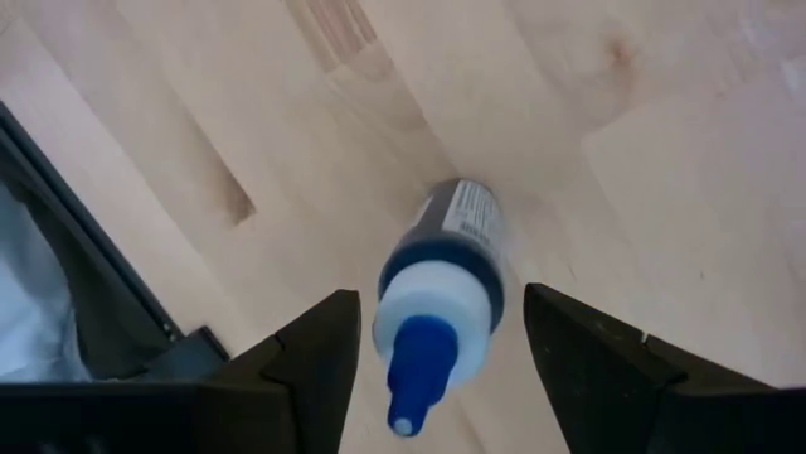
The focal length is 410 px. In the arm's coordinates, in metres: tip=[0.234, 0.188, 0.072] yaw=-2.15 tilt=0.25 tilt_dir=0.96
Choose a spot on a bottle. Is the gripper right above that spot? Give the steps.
Bottle: pixel (441, 285)
Where the gripper would land: (444, 298)
Error right in the image ≈ 0.003 m
Error up in the image ≈ 0.017 m
Image right, in the arm's axes = (cos(yaw), sin(yaw)) = (cos(-2.15), sin(-2.15)) = (-0.547, -0.837)
Image up, in the arm's axes = (-sin(yaw), cos(yaw)) = (0.837, -0.547)
Move = error right × image right + error up × image up = 0.003 × (-0.547, -0.837) + 0.017 × (0.837, -0.547) = (0.013, -0.012) m
Target = tip + move = (0.234, 0.188) + (0.013, -0.012) = (0.247, 0.176) m
Length of the move = √(0.013² + (-0.012)²) = 0.018 m
Lined up (within 0.02 m)? 0.018 < 0.02, so yes
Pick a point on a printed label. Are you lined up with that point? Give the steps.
Printed label: pixel (474, 215)
Where the gripper would land: (444, 298)
Error right in the image ≈ 0.004 m
Error up in the image ≈ 0.017 m
Image right, in the arm's axes = (cos(yaw), sin(yaw)) = (cos(-2.15), sin(-2.15)) = (-0.547, -0.837)
Image up, in the arm's axes = (-sin(yaw), cos(yaw)) = (0.837, -0.547)
Move = error right × image right + error up × image up = 0.004 × (-0.547, -0.837) + 0.017 × (0.837, -0.547) = (0.012, -0.013) m
Target = tip + move = (0.234, 0.188) + (0.012, -0.013) = (0.246, 0.175) m
Length of the move = √(0.012² + (-0.013)²) = 0.018 m
Lined up (within 0.02 m)? 0.018 < 0.02, so yes
